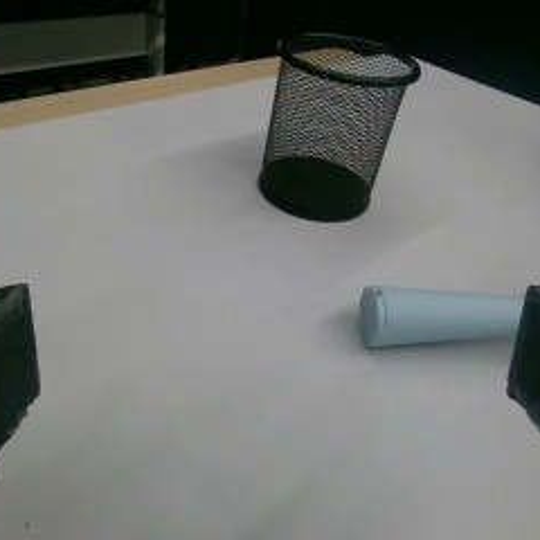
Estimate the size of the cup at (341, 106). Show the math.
True size ~ 12.8 cm
Opposite edges: (325, 222), (351, 39)
Size in the image = sqrt((351 - 325)**2 + (222 - 39)**2) = 185 px
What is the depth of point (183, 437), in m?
0.202
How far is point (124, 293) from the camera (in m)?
0.261
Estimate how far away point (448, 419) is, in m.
0.225
